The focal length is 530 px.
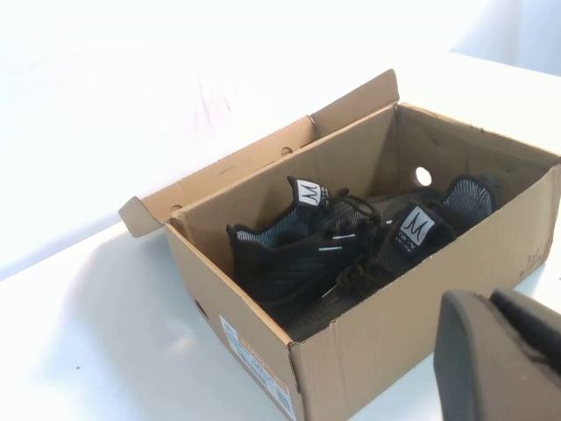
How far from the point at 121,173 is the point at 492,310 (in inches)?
27.37

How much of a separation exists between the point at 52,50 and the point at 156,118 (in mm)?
158

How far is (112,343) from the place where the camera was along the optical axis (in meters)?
0.574

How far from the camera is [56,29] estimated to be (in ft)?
2.003

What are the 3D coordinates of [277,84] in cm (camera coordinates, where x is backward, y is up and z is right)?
(-82.4, 21.4, 0.0)

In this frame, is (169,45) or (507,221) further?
(169,45)

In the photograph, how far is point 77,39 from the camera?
628 millimetres

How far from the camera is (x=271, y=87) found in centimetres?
81.9

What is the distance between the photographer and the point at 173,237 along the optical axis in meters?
0.505

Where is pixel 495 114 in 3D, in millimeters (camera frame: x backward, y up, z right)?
(-822, 166, 334)

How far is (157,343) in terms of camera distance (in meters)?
0.561

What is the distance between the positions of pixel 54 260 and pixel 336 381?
463mm

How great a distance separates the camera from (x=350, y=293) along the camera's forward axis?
0.481 metres

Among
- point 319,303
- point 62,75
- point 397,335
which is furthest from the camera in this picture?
point 62,75

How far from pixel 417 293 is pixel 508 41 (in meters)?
0.912

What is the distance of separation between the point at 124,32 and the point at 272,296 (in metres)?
0.379

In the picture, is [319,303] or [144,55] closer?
[319,303]

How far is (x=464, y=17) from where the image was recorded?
1015 millimetres

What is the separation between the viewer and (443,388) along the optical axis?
10.9 centimetres

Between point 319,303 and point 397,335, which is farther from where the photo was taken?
point 319,303

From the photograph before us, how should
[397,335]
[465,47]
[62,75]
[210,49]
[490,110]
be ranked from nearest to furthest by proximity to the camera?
[397,335], [62,75], [210,49], [490,110], [465,47]

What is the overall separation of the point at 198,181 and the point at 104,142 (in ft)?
0.435

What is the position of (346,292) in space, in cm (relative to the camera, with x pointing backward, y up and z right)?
(-48.3, -6.3, 6.3)
